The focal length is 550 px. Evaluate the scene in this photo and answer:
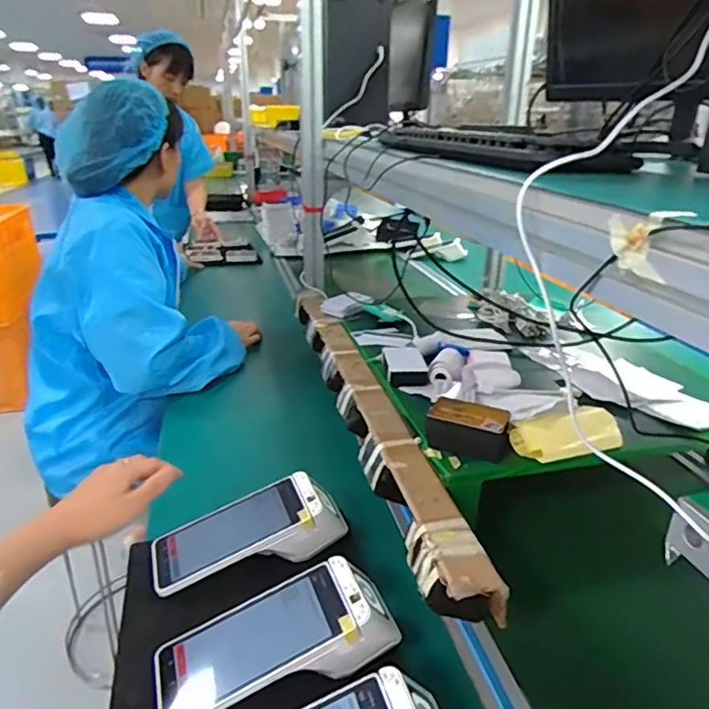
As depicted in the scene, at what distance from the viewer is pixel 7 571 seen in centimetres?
44.1

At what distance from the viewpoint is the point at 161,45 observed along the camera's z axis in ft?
5.476

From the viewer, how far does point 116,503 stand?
503 millimetres

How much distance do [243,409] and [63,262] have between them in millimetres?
401

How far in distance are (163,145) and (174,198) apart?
4.045 ft

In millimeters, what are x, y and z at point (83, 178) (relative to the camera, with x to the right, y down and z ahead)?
(-481, -311, 975)

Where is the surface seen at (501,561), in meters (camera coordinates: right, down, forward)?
(0.208, 0.293, 0.781)

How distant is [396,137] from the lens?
741mm

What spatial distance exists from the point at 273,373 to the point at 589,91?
2.445 feet

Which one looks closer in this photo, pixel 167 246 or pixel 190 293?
pixel 167 246

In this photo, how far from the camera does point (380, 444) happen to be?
2.155 feet

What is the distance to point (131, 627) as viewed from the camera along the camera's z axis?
0.531 m

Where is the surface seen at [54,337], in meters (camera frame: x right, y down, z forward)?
(-0.537, -0.031, 0.984)

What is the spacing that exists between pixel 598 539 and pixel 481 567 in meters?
0.324

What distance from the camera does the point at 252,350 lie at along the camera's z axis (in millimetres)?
1198

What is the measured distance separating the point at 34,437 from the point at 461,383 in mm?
801

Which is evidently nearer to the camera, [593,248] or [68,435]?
[593,248]

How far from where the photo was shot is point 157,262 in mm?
1004

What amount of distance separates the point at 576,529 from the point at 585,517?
2.0 cm

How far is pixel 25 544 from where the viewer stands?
449 mm

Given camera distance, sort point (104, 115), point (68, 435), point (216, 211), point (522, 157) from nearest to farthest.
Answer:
1. point (522, 157)
2. point (104, 115)
3. point (68, 435)
4. point (216, 211)

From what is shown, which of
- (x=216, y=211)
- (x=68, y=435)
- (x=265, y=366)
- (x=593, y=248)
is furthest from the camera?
(x=216, y=211)

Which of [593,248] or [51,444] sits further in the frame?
[51,444]
